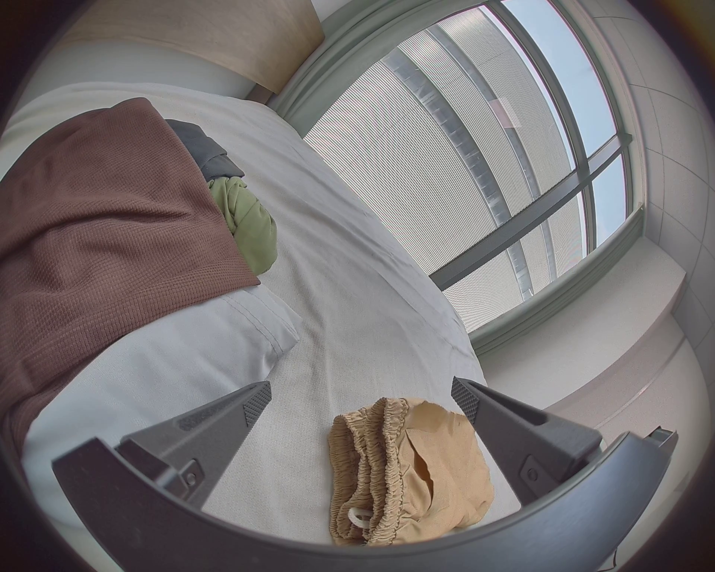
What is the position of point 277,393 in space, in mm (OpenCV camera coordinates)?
(-73, 98, 157)

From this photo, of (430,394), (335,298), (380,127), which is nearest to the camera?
(335,298)

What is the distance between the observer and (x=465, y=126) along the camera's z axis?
849 millimetres

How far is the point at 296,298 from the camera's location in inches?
9.55

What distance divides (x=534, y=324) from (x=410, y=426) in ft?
6.869

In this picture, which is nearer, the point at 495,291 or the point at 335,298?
the point at 335,298

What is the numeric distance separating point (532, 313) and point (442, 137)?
168.1 cm

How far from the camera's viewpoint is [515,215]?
1.158 meters

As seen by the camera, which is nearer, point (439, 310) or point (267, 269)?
point (267, 269)

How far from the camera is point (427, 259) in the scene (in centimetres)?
141.1

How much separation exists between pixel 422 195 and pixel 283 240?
111.8 cm

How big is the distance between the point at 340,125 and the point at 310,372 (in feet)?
3.941

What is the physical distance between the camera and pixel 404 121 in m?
0.863

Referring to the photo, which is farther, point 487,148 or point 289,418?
point 487,148

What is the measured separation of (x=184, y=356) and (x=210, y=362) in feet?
0.058

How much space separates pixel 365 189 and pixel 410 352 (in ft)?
3.358

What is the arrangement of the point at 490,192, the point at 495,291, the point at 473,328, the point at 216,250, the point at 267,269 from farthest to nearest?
1. the point at 473,328
2. the point at 495,291
3. the point at 490,192
4. the point at 267,269
5. the point at 216,250

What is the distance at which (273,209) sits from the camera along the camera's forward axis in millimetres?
297

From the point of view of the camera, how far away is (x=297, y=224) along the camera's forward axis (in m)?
0.332

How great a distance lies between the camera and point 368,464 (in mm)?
133

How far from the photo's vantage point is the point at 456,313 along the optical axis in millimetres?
1455

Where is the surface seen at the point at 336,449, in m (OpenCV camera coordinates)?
(-0.020, 0.159, 0.153)

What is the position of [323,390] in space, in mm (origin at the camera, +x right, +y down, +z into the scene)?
(-37, 114, 196)
